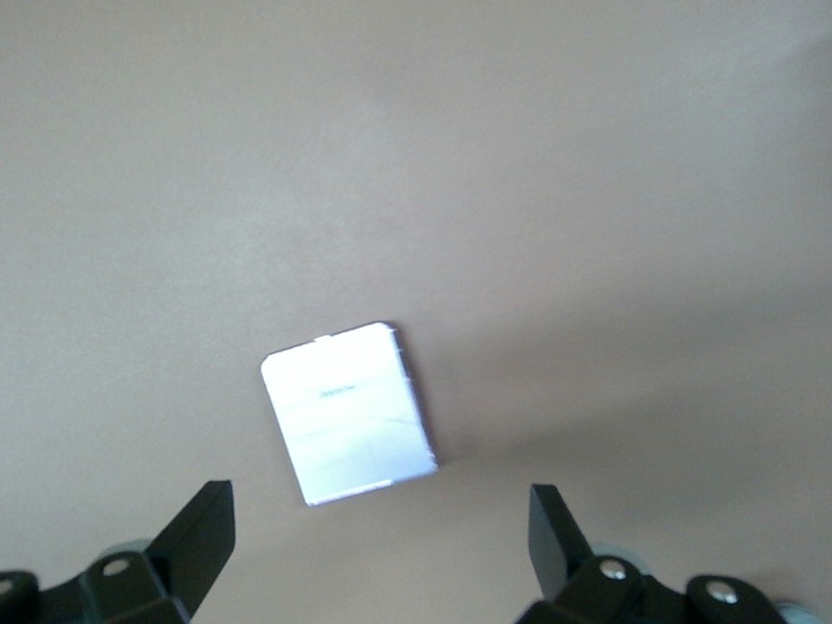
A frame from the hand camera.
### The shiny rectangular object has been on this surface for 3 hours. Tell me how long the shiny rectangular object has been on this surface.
It has been on this surface for 3 hours.

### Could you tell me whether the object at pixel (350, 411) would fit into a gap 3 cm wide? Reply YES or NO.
NO

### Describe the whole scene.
A flat, shiny rectangular object with rounded corners lies on a plain greyish surface, reflecting bright light. Two black gripper fingers reach in from the bottom corners of the view. Soft shadows fall across the right side of the surface.

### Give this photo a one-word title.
Reflection

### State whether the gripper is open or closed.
The gripper is open.

